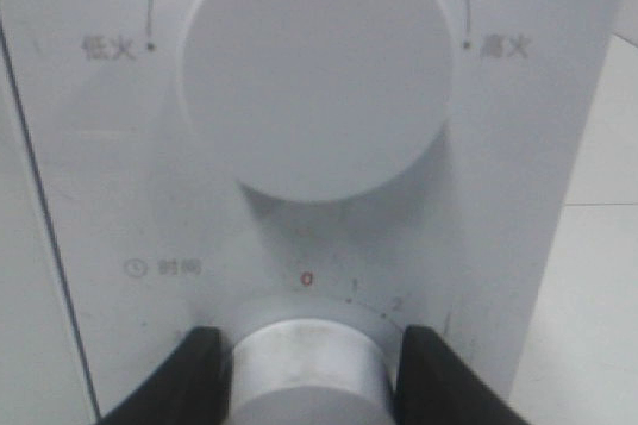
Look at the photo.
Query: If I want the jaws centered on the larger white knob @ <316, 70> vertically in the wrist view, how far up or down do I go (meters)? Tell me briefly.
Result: Looks like 0.062 m up.
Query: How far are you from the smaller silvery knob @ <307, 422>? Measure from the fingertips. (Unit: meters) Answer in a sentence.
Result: I estimate 0.012 m.
